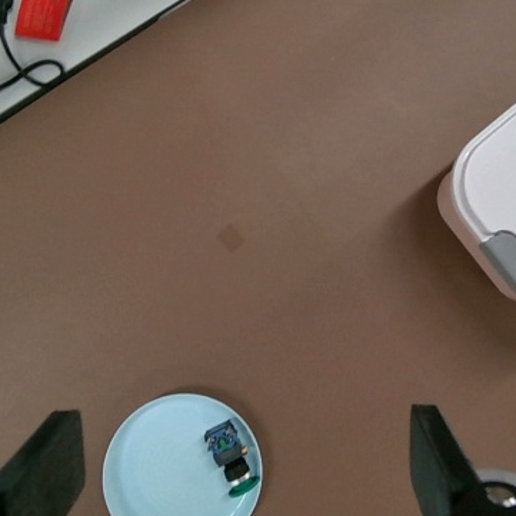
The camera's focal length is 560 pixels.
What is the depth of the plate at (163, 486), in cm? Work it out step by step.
Physical size ≈ 18.5 cm
Opposite edges: (103, 469), (262, 469)
Size in pixels = 262 − 103 = 159 px
Depth = focal length × physical size / size in pixels = 560 × 18.5 / 159 = 65.2 cm
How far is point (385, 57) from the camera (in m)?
0.721
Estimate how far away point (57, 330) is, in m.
0.667
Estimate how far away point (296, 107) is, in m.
0.708
